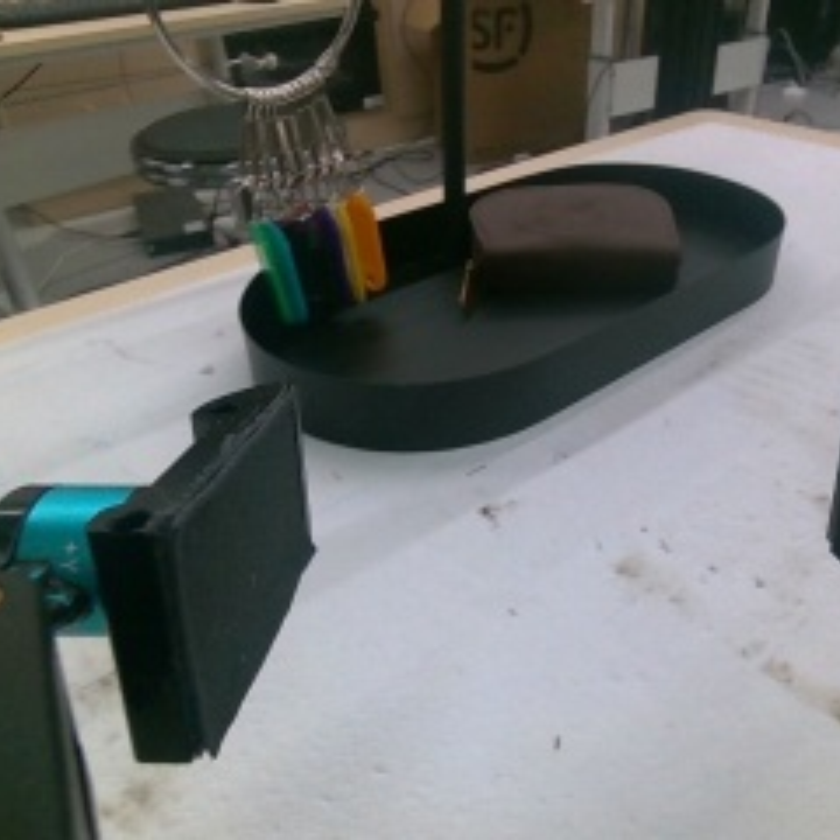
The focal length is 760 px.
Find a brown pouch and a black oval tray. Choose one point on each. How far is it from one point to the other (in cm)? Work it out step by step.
Brown pouch: at (572, 236), depth ≈ 37.8 cm
Black oval tray: at (495, 376), depth ≈ 27.3 cm
Difference in the image plane ≈ 8.4 cm
Depth difference = 37.8 - 27.3 = 10.5 cm
Straight-line distance = √(difference in the image plane² + depth difference²) = √(8.4² + 10.5²) = 13.4 cm
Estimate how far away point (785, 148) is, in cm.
60.5
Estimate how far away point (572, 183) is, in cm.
46.4
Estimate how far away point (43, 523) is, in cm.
7.8
